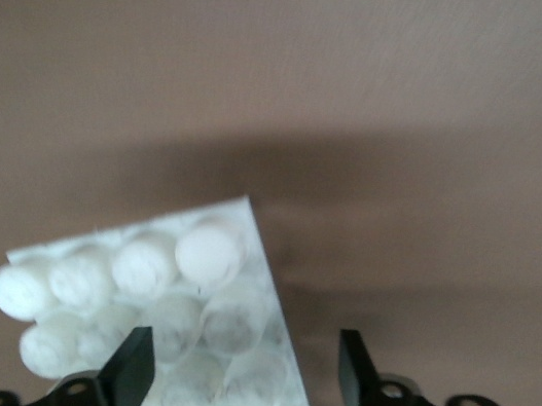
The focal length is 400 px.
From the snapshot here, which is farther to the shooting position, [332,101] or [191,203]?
[191,203]

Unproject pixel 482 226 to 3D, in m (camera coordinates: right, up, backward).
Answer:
(0.083, -0.009, -0.154)

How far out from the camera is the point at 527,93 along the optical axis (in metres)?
0.139

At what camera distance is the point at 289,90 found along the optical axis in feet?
0.501

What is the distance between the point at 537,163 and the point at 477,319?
2.64 inches

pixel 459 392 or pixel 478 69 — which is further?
pixel 459 392

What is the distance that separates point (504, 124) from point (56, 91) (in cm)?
18.1

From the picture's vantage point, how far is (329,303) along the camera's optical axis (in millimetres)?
174

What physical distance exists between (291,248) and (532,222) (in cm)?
9.4

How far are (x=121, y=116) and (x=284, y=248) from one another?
0.291ft

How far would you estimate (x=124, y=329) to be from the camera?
0.157 metres

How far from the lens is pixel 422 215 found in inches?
6.17

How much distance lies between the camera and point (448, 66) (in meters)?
0.141

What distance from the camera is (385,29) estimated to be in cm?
14.1

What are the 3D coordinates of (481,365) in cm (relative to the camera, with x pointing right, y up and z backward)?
(9.1, -7.0, -16.9)

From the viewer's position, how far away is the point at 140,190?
0.577 ft

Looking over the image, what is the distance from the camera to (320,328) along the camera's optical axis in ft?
0.585

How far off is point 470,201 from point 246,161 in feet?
0.293

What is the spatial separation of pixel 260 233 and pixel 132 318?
62 millimetres

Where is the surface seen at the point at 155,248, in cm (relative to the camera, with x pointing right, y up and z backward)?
(-4.4, -1.7, -15.2)

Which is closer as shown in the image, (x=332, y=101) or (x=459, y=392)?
(x=332, y=101)
